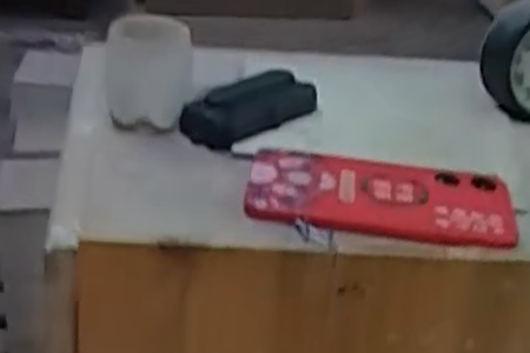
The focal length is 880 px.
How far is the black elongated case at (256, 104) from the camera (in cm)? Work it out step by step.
Edge pixels: (188, 138), (311, 84)
Real size across the line of sight ≈ 9.7 cm
Size in the image = √((311 - 188)² + (138 - 84)²) = 134 px
Depth = focal length × real size / size in the image = 880 × 9.7 / 134 = 63.7 cm
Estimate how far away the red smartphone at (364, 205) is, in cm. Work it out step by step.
Edge pixels: (247, 183), (515, 216)
Real size across the line of sight ≈ 16.9 cm
Size in the image = √((515 - 247)² + (216 - 183)²) = 270 px
Depth = focal length × real size / size in the image = 880 × 16.9 / 270 = 55.1 cm
